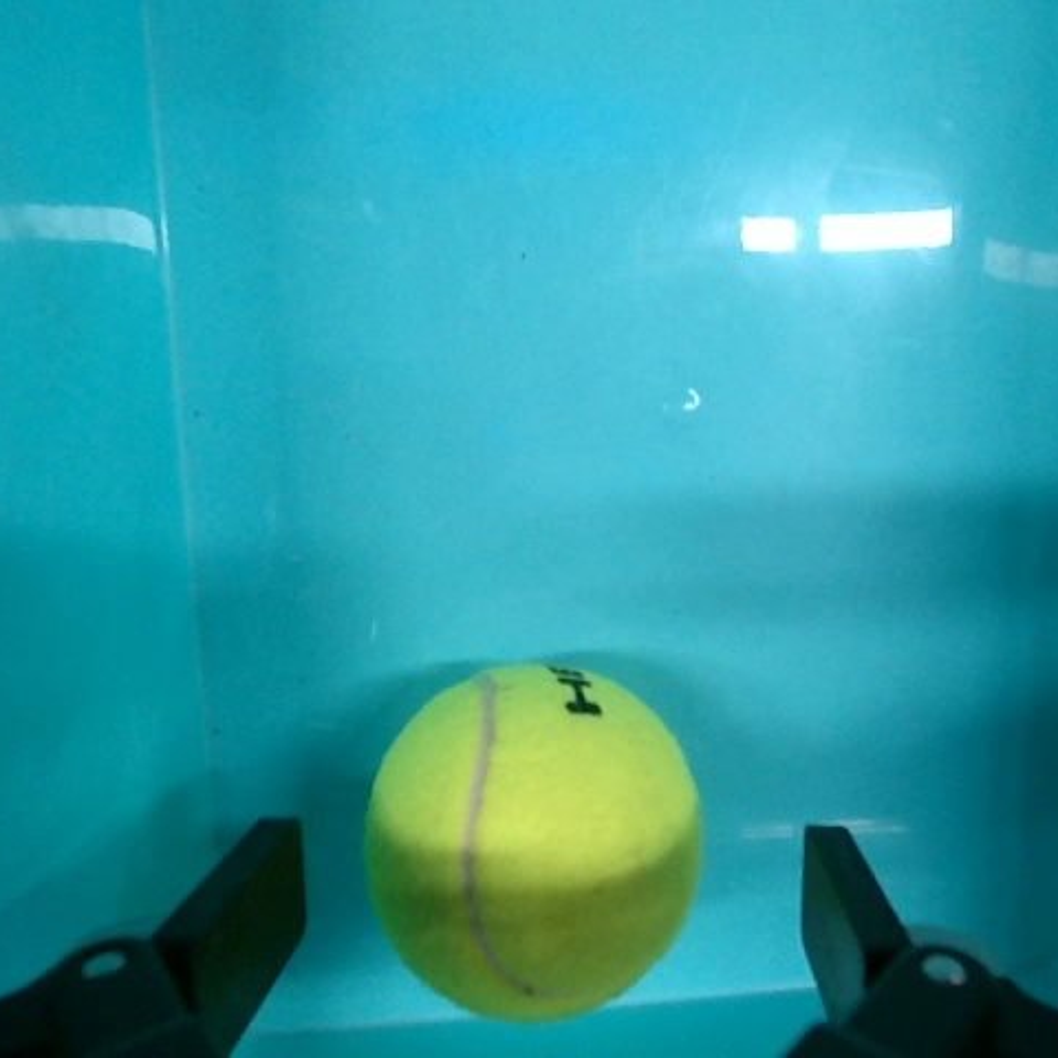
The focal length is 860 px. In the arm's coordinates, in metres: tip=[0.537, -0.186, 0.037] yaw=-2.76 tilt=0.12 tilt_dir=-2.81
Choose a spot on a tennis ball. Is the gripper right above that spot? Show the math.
Tennis ball: at (534, 840)
Going straight down, the gripper lands at: (560, 843)
Gap right in the picture: about -0.005 m
Gap up in the picture: about 0.011 m
Picture right, in the arm's axes = (cos(yaw), sin(yaw)) = (cos(-2.76), sin(-2.76)) = (-0.928, -0.372)
Picture up, in the arm's axes = (-sin(yaw), cos(yaw)) = (0.372, -0.928)
Move = gap right * picture right + gap up * picture up = -0.005 * (-0.928, -0.372) + 0.011 * (0.372, -0.928) = (0.009, -0.008) m
New position = tip + move = (0.537, -0.186) + (0.009, -0.008) = (0.546, -0.194) m
Length of the move = sqrt(0.009^2 + (-0.008)^2) = 0.012 m
Lined up (within 0.02 m)? 0.012 < 0.02, so yes
